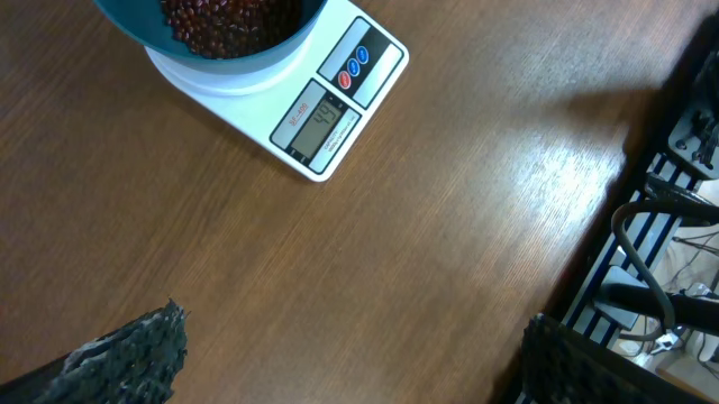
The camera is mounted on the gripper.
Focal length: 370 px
**what is distance of the scale near column 326, row 113 to the camera
I need it in millimeters.**
324

